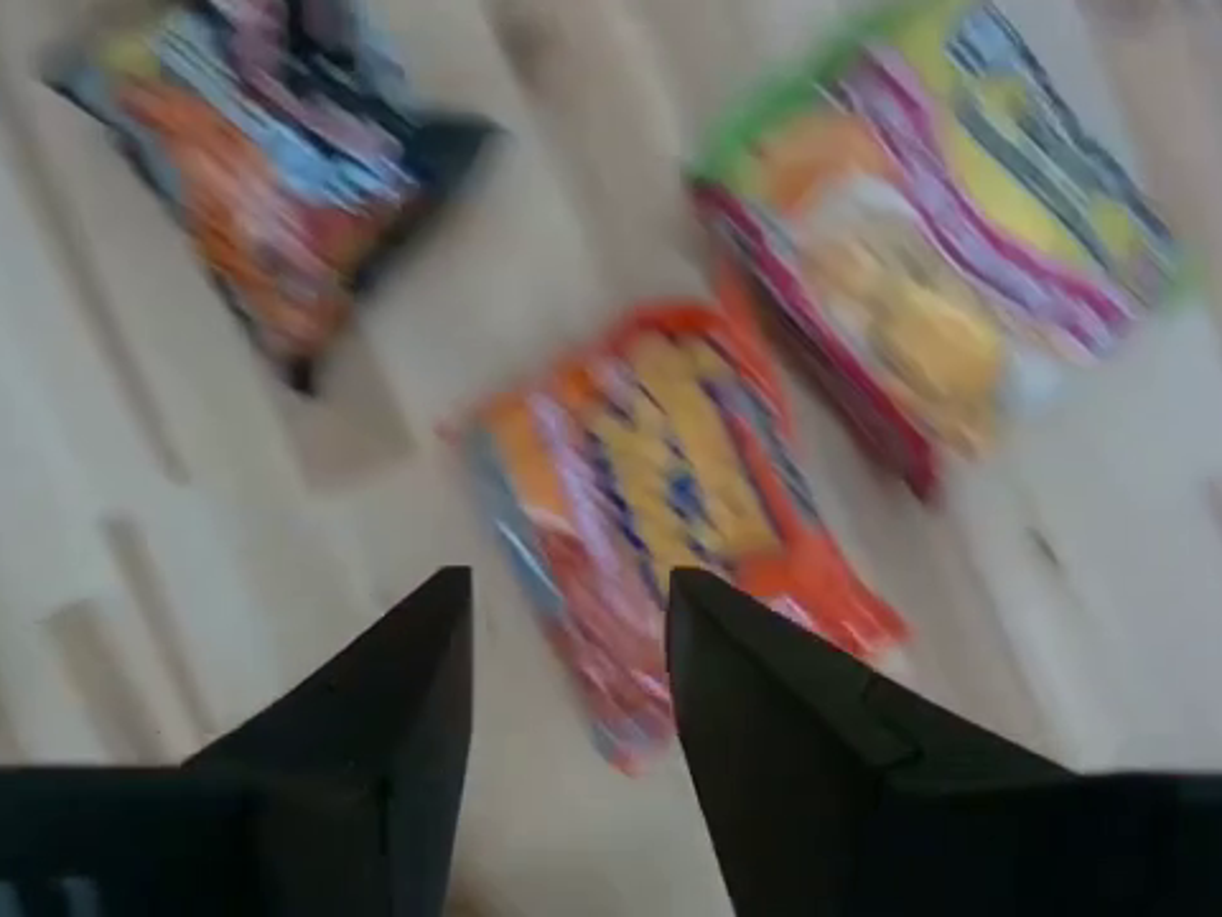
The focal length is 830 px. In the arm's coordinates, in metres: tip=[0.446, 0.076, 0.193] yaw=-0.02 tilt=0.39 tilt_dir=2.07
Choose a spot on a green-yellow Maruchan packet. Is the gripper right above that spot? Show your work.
Green-yellow Maruchan packet: pixel (948, 233)
Going straight down, the gripper lands at: (633, 515)
Error right in the picture: about 0.090 m
Error up in the picture: about 0.085 m
Picture right, in the arm's axes = (cos(yaw), sin(yaw)) = (cos(-0.02), sin(-0.02)) = (1.000, -0.020)
Picture up, in the arm's axes = (-sin(yaw), cos(yaw)) = (0.020, 1.000)
Move = error right * picture right + error up * picture up = 0.090 * (1.000, -0.020) + 0.085 * (0.020, 1.000) = (0.092, 0.083) m
Target = tip + move = (0.446, 0.076) + (0.092, 0.083) = (0.538, 0.159) m
Distance to move = sqrt(0.092^2 + 0.083^2) = 0.124 m
Lined up (within 0.02 m)? 0.124 >= 0.02, so no
